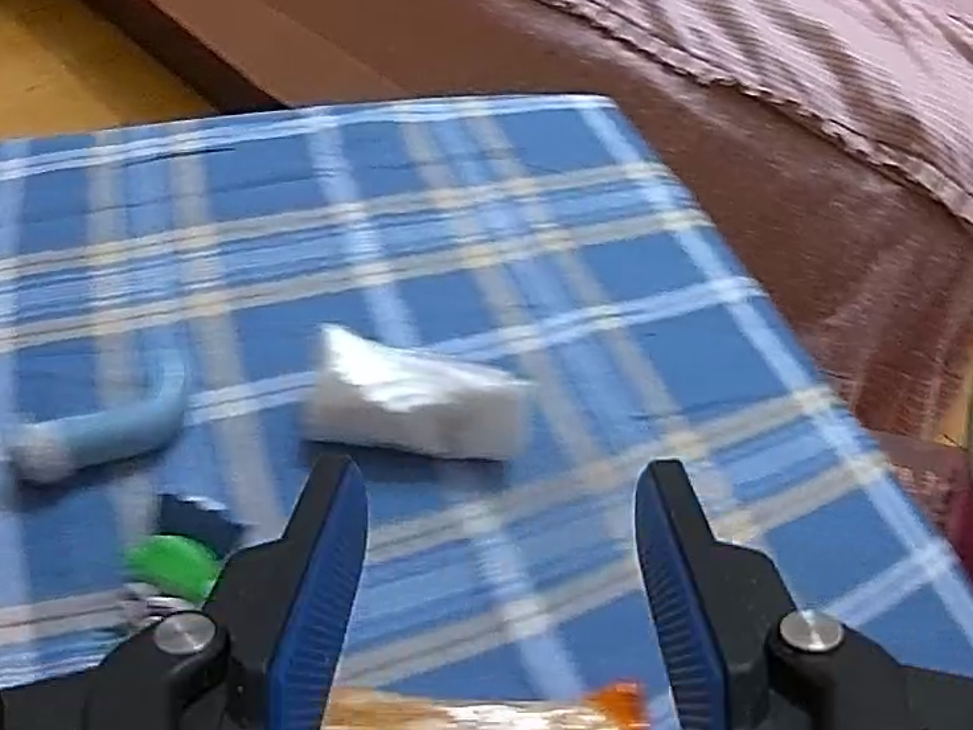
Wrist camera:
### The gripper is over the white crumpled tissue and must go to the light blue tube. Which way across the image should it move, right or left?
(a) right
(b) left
b

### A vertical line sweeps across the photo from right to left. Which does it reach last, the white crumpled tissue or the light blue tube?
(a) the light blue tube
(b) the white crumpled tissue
a

